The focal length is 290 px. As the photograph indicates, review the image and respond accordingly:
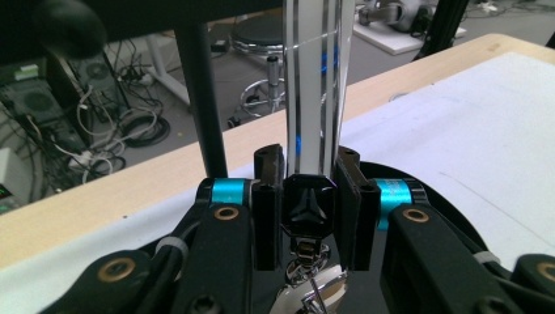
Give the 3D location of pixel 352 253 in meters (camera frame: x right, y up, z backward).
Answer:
(0.021, -0.027, -0.080)

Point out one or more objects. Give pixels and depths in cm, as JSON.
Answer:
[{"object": "small dark clasp", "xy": [309, 202], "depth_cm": 9.2}]

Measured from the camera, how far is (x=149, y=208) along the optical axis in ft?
0.818

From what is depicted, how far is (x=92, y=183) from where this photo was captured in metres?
0.293

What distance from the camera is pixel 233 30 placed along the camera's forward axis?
1.055 meters

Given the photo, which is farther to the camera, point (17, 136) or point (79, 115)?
point (79, 115)

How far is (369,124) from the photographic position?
12.87 inches

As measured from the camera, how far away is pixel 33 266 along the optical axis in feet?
0.703

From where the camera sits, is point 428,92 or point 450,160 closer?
point 450,160

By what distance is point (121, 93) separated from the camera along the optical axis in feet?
4.678

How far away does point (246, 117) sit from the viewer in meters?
1.457

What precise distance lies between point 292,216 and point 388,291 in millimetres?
34

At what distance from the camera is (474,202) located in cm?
24.6

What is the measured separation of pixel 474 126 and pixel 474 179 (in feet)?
0.294

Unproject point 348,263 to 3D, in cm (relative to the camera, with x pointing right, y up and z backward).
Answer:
(2.1, -3.1, -8.2)

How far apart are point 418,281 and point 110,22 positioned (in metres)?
0.099

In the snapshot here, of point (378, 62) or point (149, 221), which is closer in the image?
point (149, 221)

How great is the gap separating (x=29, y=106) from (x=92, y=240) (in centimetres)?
120.7
